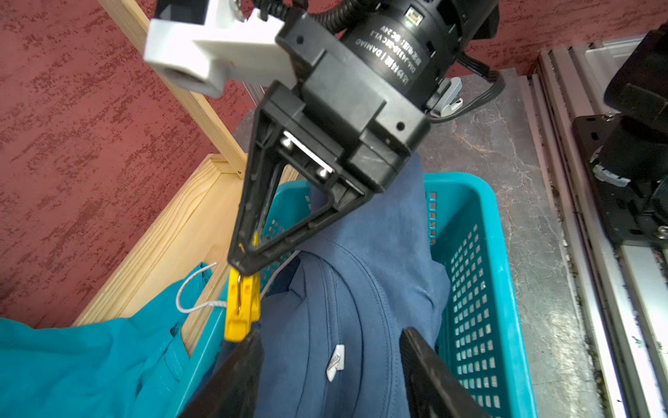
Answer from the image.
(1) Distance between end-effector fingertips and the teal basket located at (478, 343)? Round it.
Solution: 16cm
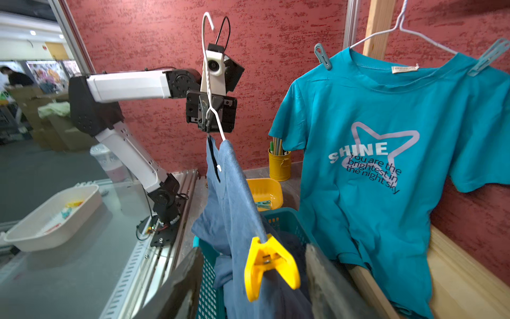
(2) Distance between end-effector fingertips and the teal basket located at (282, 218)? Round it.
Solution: 40cm
